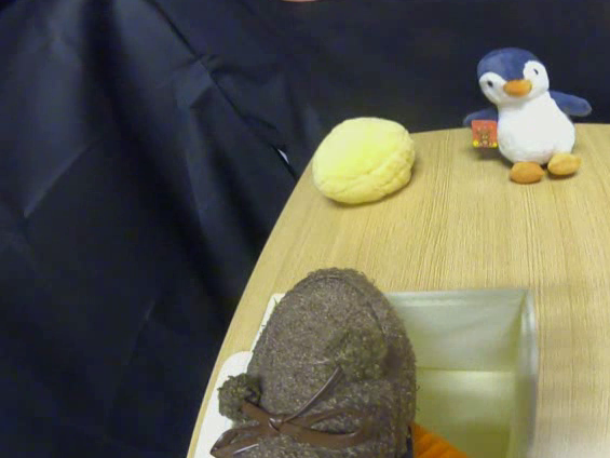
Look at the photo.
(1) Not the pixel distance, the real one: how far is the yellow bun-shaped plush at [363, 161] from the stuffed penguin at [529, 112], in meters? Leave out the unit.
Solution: 0.250
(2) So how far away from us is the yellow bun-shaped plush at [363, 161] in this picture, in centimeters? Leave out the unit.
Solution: 49.7
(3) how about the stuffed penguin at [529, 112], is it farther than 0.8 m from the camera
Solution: no
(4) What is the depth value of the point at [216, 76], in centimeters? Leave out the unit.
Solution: 84.0
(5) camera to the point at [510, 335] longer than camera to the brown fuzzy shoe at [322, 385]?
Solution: yes
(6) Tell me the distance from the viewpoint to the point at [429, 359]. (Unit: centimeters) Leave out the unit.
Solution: 27.5
